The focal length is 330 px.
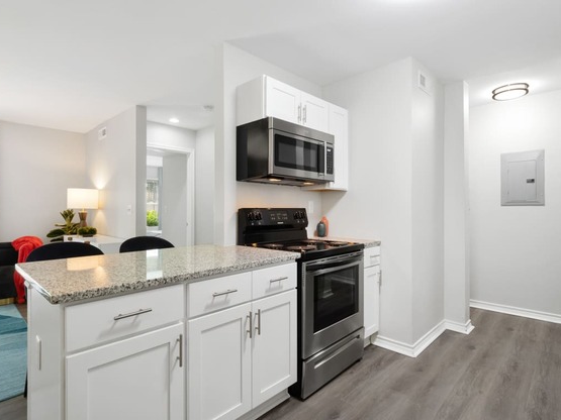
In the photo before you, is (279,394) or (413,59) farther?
(413,59)

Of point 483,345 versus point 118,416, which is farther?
point 483,345

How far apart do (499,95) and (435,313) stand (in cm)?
245

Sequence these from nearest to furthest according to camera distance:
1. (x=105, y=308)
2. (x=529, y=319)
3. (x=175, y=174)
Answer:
(x=105, y=308)
(x=529, y=319)
(x=175, y=174)

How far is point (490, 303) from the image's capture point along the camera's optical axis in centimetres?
387

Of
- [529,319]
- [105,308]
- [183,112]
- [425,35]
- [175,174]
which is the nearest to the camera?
[105,308]

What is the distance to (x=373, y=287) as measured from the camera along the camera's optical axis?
9.18ft

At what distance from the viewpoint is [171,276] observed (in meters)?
1.39

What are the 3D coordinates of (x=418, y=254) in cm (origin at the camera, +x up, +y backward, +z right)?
(-39, -285, 121)

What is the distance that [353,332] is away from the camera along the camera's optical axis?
8.10 ft

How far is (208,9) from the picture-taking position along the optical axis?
6.79 feet

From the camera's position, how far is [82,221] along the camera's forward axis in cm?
511

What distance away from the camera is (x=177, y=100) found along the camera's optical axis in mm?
3885

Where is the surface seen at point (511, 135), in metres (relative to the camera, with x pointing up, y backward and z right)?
(0.85, -3.72, 2.65)

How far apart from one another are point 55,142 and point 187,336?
17.5 ft

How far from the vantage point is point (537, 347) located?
9.22ft

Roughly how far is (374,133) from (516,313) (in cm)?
270

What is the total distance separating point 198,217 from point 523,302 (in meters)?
4.42

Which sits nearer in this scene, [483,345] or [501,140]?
[483,345]

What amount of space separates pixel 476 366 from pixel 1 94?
5.40 meters

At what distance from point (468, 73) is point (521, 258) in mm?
2157

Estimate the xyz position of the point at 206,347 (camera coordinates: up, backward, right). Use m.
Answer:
(-0.65, -1.53, -0.35)

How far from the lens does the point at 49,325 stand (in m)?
1.20
